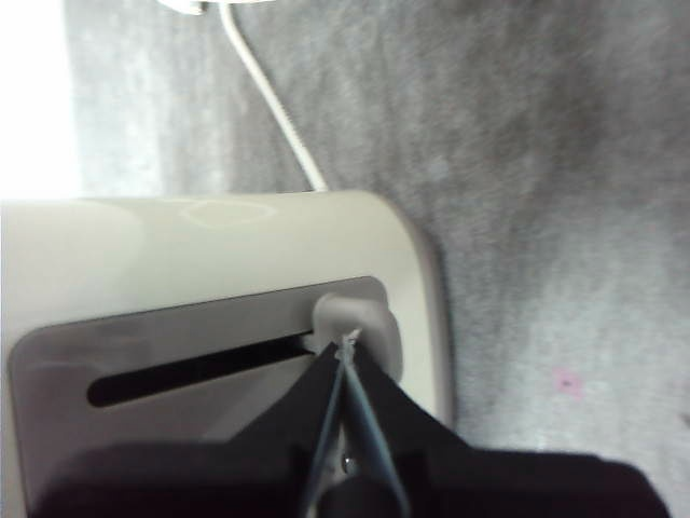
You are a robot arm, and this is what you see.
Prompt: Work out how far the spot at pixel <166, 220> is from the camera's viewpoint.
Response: approx. 5.7 inches

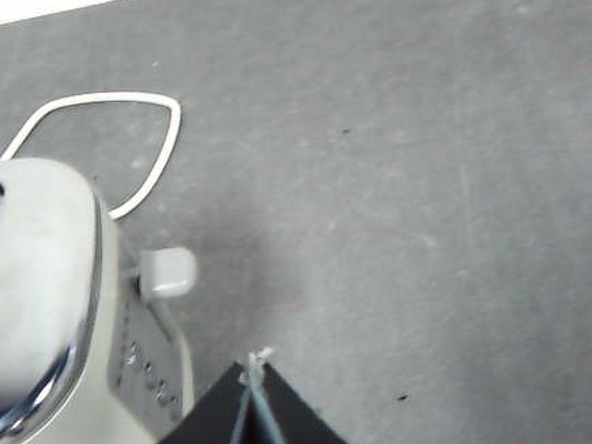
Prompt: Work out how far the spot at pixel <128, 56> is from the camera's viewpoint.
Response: approx. 25.8 inches

